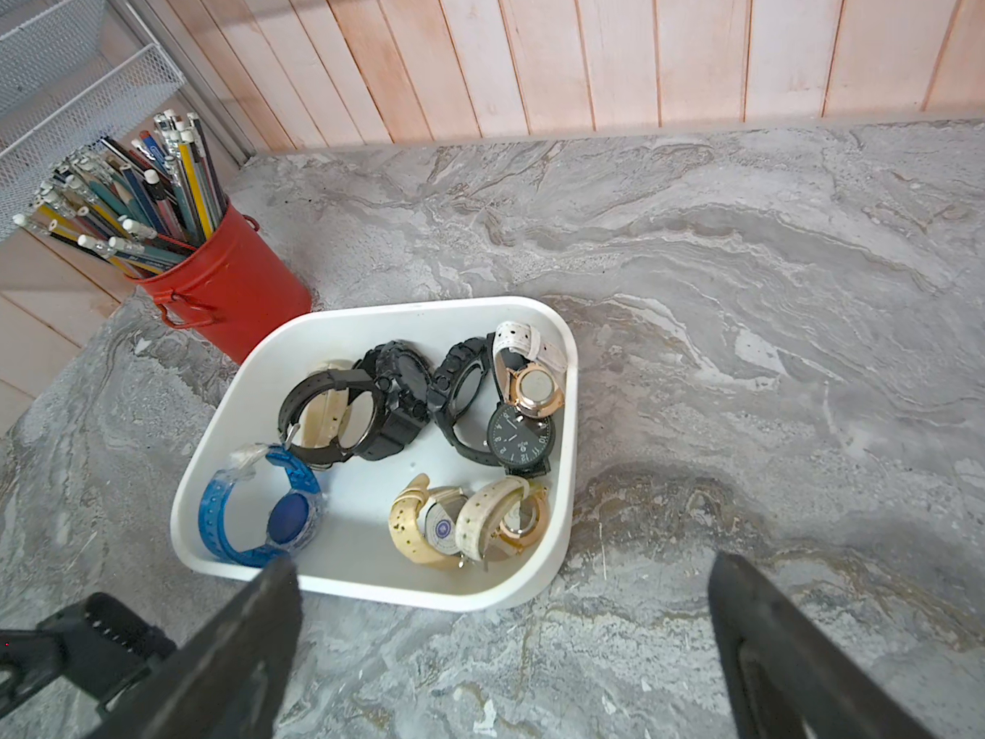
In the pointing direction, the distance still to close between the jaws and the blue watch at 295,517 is 6.4 inches.
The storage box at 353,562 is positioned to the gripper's left.
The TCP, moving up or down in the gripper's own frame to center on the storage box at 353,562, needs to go 7.1 inches down.
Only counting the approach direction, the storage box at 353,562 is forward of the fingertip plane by 5.6 inches.
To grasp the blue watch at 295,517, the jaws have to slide left.
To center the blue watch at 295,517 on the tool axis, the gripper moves 5.6 inches left and 6.6 inches down.
